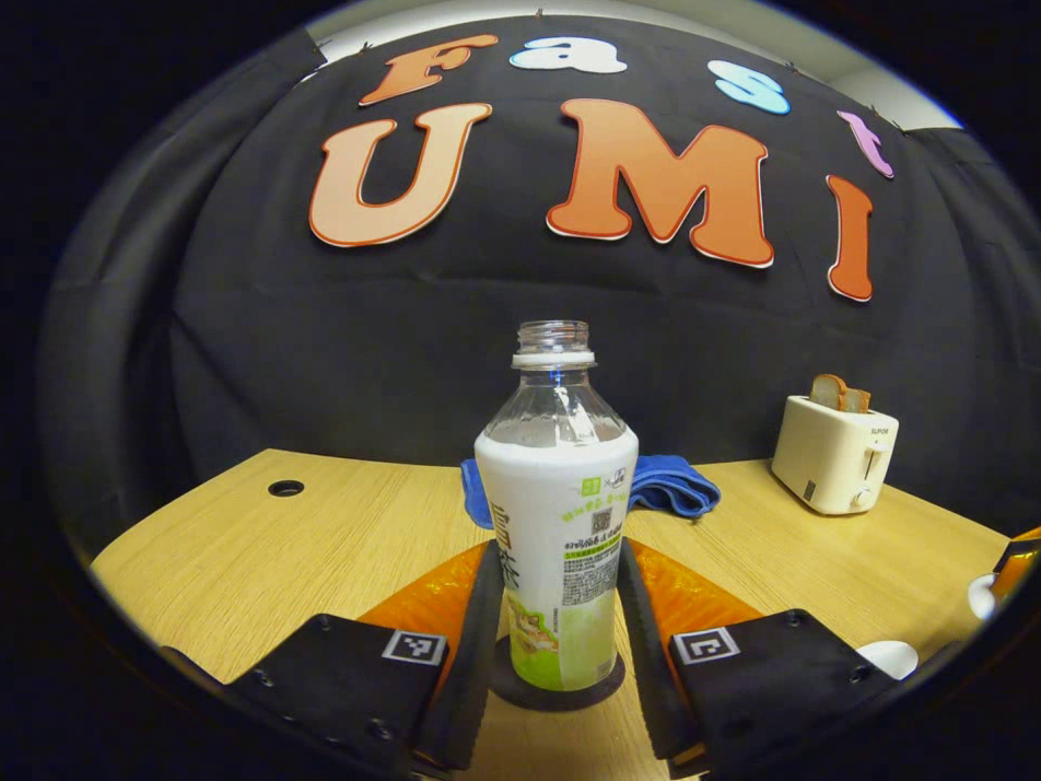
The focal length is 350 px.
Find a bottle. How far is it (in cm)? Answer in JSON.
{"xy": [553, 445], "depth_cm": 9.5}
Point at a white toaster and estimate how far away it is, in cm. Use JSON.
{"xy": [835, 443], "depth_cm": 37.4}
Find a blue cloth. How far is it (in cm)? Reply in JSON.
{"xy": [670, 489], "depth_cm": 40.0}
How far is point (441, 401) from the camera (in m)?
0.502
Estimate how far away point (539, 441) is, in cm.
9.6
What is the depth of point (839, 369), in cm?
55.4
